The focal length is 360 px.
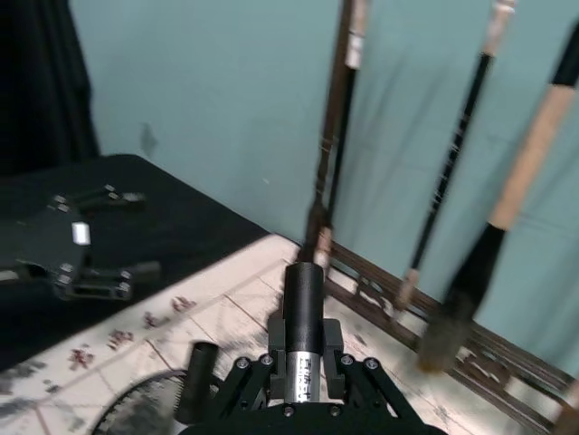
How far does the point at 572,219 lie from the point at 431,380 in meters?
0.19

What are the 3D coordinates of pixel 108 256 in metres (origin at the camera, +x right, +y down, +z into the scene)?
(-0.237, 0.052, 0.468)

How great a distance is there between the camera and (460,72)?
313 mm

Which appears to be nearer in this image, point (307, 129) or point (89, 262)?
point (89, 262)

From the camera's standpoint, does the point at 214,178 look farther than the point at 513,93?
Yes

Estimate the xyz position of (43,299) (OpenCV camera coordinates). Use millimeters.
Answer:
(-273, 92, 395)

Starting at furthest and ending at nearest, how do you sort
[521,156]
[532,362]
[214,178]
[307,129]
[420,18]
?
1. [214,178]
2. [307,129]
3. [420,18]
4. [532,362]
5. [521,156]

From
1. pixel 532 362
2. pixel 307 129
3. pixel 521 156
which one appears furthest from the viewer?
pixel 307 129

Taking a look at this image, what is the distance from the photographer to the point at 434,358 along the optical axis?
10.56 inches

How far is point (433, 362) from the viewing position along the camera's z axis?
27.2 centimetres

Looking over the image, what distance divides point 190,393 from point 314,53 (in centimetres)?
36.3

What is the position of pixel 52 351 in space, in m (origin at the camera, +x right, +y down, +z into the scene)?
(-0.227, 0.129, 0.341)

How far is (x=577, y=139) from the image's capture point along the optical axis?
0.28 meters

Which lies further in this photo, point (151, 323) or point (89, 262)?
point (151, 323)

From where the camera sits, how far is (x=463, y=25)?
11.77 inches

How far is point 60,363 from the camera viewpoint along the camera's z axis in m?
0.33

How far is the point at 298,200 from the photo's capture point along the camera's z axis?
0.50 m

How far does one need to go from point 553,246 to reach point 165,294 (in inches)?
15.65

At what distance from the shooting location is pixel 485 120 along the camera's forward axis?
313 millimetres

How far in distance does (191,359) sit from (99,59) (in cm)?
75.4

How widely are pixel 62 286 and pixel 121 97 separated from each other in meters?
0.58

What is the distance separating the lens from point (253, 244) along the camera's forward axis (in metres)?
0.51

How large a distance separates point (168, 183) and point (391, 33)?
46.4cm
